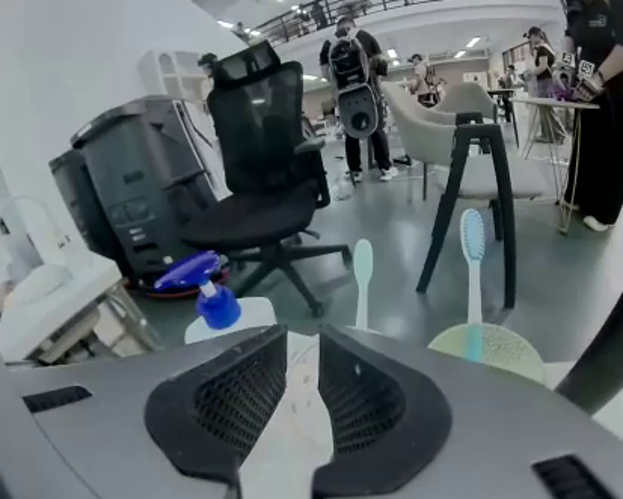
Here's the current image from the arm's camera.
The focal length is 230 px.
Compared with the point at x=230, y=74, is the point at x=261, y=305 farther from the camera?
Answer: Nope
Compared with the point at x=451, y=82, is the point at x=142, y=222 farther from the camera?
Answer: Nope
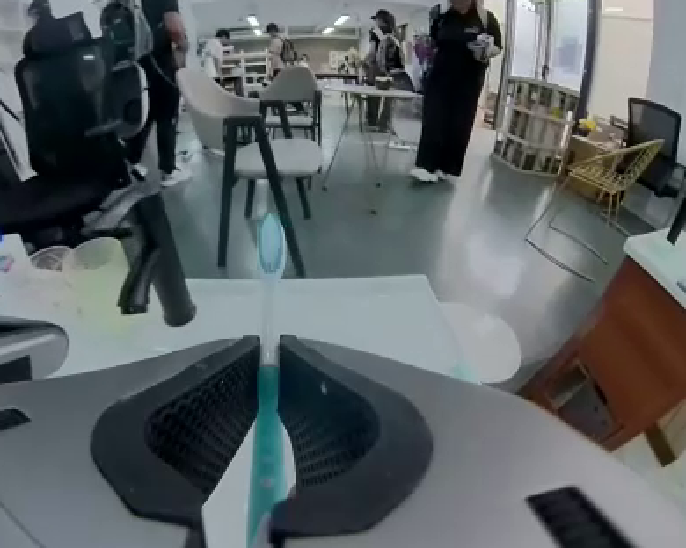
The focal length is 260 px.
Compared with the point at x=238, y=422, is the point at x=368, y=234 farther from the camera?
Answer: Yep
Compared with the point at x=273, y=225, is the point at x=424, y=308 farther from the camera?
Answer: Yep
